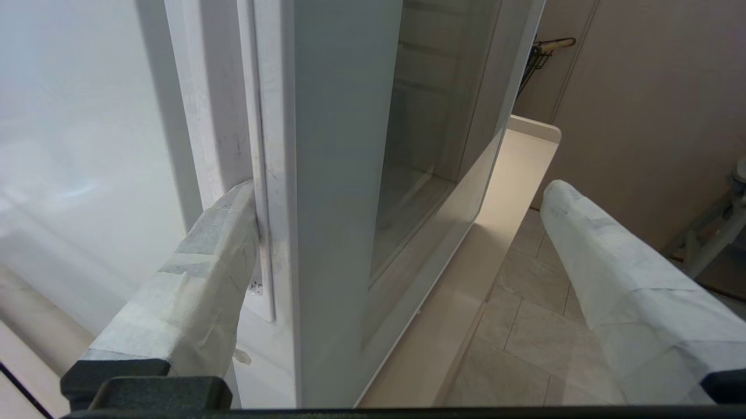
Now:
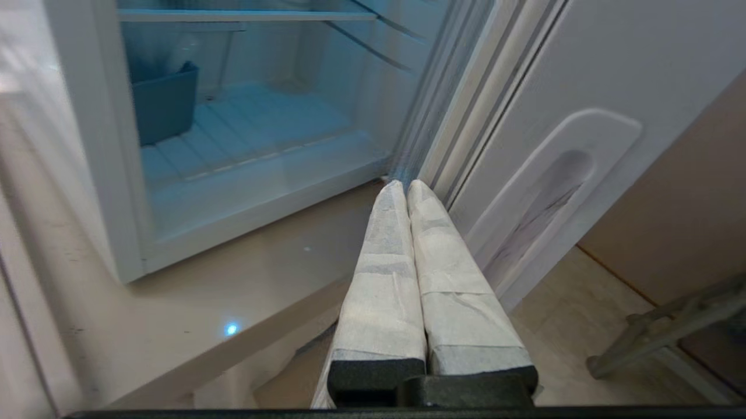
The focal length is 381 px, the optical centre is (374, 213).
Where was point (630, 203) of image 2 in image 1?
[598, 165]
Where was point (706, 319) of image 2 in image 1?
[717, 247]
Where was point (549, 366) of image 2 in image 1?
[591, 343]
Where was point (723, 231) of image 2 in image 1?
[687, 164]
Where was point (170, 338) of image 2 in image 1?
out of view
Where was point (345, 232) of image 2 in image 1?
[436, 279]
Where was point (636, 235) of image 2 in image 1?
[613, 193]
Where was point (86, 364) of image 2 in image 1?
out of view
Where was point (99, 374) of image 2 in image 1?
out of view
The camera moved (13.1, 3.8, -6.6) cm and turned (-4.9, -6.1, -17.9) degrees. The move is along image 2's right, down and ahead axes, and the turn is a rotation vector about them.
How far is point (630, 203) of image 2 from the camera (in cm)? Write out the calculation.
Same point in image 1: (598, 165)
Lens distortion: small
Corrected for the turn = (598, 165) rotated by (4.9, 6.1, 17.9) degrees = (667, 211)
Shift in x = 667 - 630 = 37 px
Pixels from centre = 667 - 374 = 293 px
Depth = (focal length · move right - pixels from centre · move ahead) / shift = (381 · 13.1 - 293 · (-6.6)) / 37 = (4991.1 - (-1933.8)) / 37 = 6924.9 / 37 = 187.2 cm
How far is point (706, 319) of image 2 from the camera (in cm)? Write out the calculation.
Same point in image 1: (717, 247)
Lens distortion: small
Corrected for the turn = (717, 247) rotated by (4.9, 6.1, 17.9) degrees = (765, 336)
Shift in x = 765 - 706 = 59 px
Pixels from centre = 765 - 374 = 391 px
Depth = (focal length · move right - pixels from centre · move ahead) / shift = (381 · 13.1 - 391 · (-6.6)) / 59 = (4991.1 - (-2580.6)) / 59 = 7571.7 / 59 = 128.3 cm
